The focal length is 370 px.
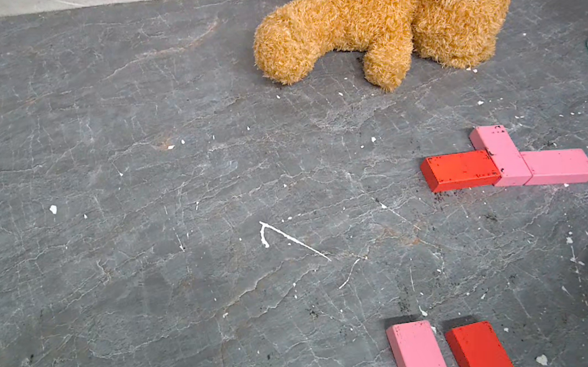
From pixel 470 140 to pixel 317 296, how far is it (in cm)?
23.2

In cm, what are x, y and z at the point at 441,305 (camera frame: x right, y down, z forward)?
(11.0, 9.0, 31.9)

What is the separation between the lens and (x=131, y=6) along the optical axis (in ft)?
1.654

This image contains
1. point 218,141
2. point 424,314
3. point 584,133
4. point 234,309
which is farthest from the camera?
point 584,133

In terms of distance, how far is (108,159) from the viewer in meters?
0.354

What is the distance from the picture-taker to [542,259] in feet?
1.162

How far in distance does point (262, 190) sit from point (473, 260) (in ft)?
0.609

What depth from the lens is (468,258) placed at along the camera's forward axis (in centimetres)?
34.6

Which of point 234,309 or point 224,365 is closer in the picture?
point 224,365

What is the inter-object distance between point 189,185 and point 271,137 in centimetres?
10.1

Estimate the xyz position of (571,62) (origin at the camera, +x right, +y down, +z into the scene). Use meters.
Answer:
(0.308, -0.130, 0.504)

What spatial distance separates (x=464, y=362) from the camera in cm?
28.8

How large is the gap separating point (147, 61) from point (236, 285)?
0.296m

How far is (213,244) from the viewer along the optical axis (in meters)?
0.318

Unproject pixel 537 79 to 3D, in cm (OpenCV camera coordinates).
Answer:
(26.2, -10.8, 48.4)

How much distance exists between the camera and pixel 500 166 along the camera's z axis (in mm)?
390

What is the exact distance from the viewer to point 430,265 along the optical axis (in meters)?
0.338

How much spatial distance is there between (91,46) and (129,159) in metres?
0.197

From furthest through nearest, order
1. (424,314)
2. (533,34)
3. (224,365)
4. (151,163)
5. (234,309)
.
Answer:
(533,34), (151,163), (424,314), (234,309), (224,365)

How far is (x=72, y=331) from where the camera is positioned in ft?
0.857

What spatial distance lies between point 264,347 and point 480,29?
386 mm

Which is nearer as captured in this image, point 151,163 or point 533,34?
point 151,163

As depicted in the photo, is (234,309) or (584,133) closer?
(234,309)
